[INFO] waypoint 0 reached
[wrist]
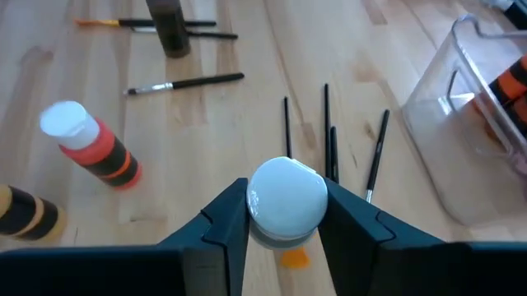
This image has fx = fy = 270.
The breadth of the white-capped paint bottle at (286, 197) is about 1.0 inches.
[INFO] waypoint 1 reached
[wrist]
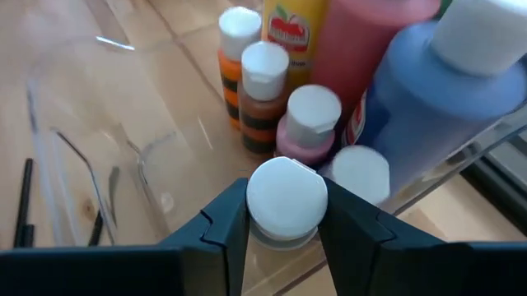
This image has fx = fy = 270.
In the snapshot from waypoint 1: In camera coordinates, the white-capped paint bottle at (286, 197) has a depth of 3.4 inches.
